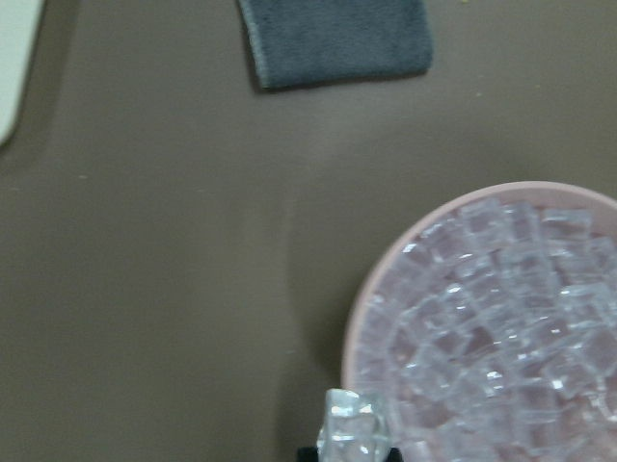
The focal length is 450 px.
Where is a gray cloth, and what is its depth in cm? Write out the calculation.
Position in the image: (305, 40)
Opposite edges: (251, 43), (431, 43)
Apparent size = 431 - 251 = 180 px
Real size ≈ 12.3 cm
Distance from the camera = focal length × real size / apparent size = 450 × 12.3 / 180 = 30.8 cm
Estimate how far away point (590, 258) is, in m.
0.251
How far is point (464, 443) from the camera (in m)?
0.260
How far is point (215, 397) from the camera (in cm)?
29.7
